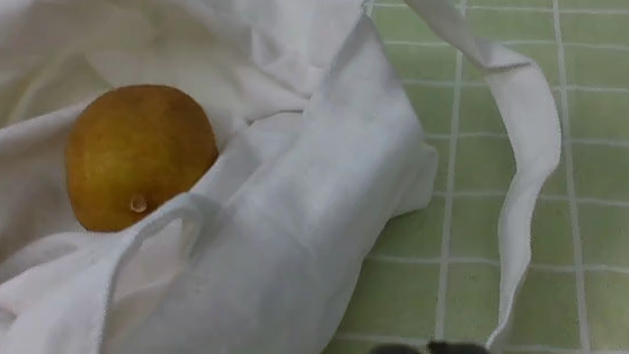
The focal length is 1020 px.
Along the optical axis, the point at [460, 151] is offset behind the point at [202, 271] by 17.9 cm.
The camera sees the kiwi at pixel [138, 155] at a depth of 33.4 cm.
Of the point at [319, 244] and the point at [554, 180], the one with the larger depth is the point at [554, 180].
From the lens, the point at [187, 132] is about 34.5 cm away.
